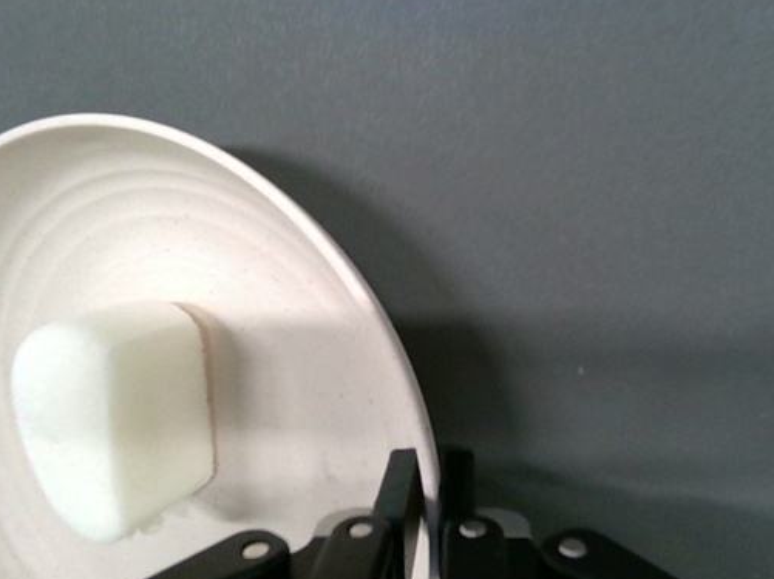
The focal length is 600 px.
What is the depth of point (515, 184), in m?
0.149
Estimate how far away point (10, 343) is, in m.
0.204
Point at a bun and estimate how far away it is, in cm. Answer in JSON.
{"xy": [112, 417], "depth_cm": 15.7}
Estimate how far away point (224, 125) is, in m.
0.172
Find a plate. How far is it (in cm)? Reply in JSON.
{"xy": [192, 235], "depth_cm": 18.2}
